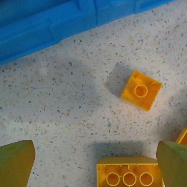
distance from camera to the table near column 66, row 117?

17.5cm

Estimate the camera's range to the small yellow brick near column 141, row 90.

15.6cm

is the surface at column 25, row 132 further away than 14cm from cam
Reply YES or NO.

YES

Can you tell how far the blue tray near column 27, row 39 is from the camera?

13.5cm

Tell me how far it is between the table near column 66, row 117 and the small yellow brick near column 141, row 90.

8.9cm

What's the straight distance from the blue tray near column 27, row 39 over to the surface at column 59, row 161?

13.3cm

